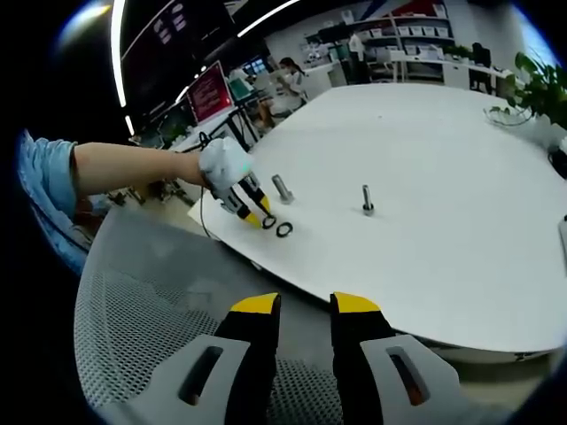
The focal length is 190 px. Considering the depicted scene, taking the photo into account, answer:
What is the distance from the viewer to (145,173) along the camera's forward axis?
25.4cm

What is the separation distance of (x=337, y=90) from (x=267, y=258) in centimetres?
112.9

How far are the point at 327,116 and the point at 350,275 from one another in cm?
66.9

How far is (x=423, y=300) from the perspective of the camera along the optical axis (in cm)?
18.5

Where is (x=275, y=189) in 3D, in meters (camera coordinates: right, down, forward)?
(-0.056, -0.055, 0.471)

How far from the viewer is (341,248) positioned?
29.3 cm

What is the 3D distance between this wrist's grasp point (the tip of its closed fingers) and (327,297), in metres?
0.140

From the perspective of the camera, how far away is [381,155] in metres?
0.410

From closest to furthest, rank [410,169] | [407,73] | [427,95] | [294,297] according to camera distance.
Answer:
1. [294,297]
2. [410,169]
3. [427,95]
4. [407,73]

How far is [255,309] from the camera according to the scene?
87 mm

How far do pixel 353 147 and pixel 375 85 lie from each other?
78.0 cm

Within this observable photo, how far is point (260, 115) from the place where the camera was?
266.7 cm

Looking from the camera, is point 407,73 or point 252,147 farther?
point 407,73

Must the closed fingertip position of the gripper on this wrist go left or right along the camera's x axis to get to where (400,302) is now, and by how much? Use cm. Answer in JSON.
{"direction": "right", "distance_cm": 12.4}

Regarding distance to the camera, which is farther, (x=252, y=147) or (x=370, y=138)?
(x=252, y=147)

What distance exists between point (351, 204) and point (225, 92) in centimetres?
70.6

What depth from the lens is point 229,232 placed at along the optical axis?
0.427 metres

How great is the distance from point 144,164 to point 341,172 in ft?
1.370

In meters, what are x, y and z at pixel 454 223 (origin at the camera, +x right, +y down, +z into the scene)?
(0.261, 0.020, 0.229)

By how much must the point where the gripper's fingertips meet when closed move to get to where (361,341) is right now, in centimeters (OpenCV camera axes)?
(1.6, 0.0, -6.6)

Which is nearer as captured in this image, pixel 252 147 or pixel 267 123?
pixel 252 147

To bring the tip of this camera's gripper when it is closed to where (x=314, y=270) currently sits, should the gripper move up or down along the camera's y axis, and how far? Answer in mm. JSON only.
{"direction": "down", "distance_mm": 37}

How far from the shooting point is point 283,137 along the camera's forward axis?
703 millimetres

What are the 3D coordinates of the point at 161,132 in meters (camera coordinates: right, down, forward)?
(-3.467, -2.028, 3.544)

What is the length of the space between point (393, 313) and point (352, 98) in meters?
0.924

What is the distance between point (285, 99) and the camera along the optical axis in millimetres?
2350

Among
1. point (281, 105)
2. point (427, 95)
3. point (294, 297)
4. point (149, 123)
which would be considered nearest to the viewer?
point (294, 297)
